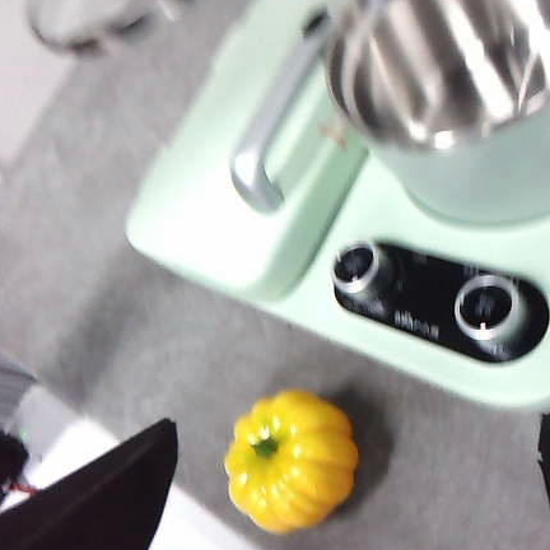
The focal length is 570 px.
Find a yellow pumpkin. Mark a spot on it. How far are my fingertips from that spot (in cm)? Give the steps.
Where the fingertips would meet: pixel (362, 436), depth: about 12.3 cm
Yellow pumpkin: pixel (292, 458), depth: about 32.9 cm
Ahead = object depth - fingertip depth = 32.9 - 12.3 = 20.6 cm
Right of the fingertips: about -3.9 cm
Down from the fingertips: about 6.2 cm
Distance = sqrt(ahead^2 + right^2 + down^2) = sqrt(20.6^2 + (-3.9)^2 + 6.2^2) = 21.9 cm
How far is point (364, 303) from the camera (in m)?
0.333
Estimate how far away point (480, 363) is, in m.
0.287
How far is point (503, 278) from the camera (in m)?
0.281
